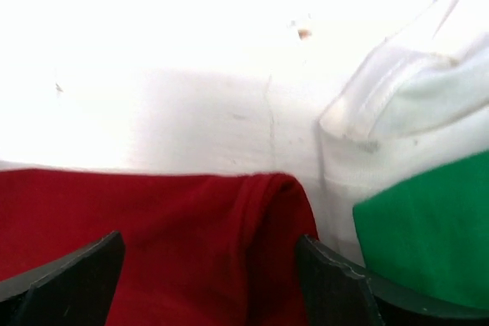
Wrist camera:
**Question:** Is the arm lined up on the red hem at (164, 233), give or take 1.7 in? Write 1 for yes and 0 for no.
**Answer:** 1

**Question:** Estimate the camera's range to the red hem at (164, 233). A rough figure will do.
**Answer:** roughly 6 in

